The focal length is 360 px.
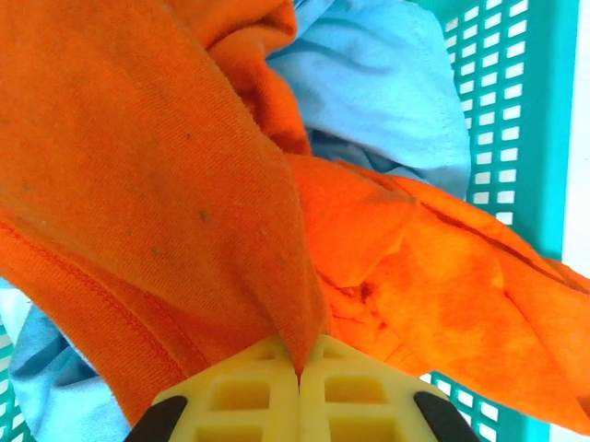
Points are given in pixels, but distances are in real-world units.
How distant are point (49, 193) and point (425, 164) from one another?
15.0 cm

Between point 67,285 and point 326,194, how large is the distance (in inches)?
3.37

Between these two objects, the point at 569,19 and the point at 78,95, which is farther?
the point at 569,19

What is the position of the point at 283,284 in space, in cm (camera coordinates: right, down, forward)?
(-0.3, 1.5, 8.3)

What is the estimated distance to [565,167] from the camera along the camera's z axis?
0.543ft

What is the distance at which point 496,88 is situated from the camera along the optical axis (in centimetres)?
18.7

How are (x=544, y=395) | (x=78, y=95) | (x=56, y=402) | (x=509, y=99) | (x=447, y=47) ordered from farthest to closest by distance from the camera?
1. (x=447, y=47)
2. (x=509, y=99)
3. (x=544, y=395)
4. (x=56, y=402)
5. (x=78, y=95)

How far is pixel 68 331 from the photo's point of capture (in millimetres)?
102

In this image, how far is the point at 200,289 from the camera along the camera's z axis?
9.2cm

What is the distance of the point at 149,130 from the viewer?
8.7cm

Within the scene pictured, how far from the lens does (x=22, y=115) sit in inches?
3.54

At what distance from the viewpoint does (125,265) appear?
0.301 feet

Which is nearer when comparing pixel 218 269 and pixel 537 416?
pixel 218 269

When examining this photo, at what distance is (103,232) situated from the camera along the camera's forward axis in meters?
0.090

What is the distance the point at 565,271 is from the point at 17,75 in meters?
0.211

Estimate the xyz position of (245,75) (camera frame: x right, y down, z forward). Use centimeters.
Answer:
(-1.7, -5.0, 12.5)

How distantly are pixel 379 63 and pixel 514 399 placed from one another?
15.9cm

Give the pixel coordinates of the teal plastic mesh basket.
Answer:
(516, 110)
